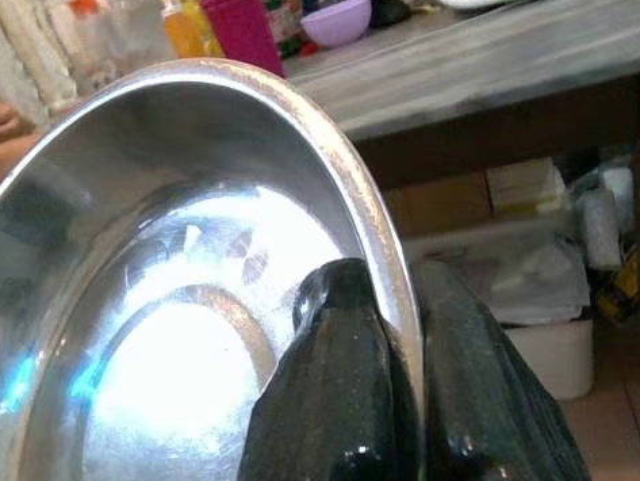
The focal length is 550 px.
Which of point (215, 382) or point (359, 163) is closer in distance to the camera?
point (359, 163)

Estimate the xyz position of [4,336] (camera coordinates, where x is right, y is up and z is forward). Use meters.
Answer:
(-0.096, -0.029, 0.171)

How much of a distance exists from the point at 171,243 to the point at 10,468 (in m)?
0.081

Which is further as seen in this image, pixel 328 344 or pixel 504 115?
pixel 504 115

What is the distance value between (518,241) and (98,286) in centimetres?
99.9

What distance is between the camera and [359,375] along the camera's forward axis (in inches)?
2.55

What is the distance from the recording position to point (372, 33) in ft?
3.389

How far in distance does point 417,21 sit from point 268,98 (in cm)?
98.7

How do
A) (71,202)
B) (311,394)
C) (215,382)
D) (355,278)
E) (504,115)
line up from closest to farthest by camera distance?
(311,394)
(355,278)
(215,382)
(71,202)
(504,115)

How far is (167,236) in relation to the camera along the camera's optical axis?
6.49 inches

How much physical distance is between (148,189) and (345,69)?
726mm

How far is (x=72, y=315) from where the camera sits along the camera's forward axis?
0.570 ft

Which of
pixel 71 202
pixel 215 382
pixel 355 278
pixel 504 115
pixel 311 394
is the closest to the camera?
pixel 311 394

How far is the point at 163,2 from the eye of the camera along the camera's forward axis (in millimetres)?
1157

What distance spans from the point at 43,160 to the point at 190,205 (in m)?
0.041

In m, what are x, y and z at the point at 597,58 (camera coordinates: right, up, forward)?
(0.272, 0.178, 0.530)

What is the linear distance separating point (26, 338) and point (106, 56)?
1260 mm

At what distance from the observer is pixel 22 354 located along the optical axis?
17.2 cm

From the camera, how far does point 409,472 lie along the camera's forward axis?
0.217 feet

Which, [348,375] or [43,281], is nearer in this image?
[348,375]

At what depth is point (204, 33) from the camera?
0.949 meters

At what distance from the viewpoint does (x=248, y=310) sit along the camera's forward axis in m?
0.140

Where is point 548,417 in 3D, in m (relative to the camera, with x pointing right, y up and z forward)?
(0.026, -0.020, 0.061)
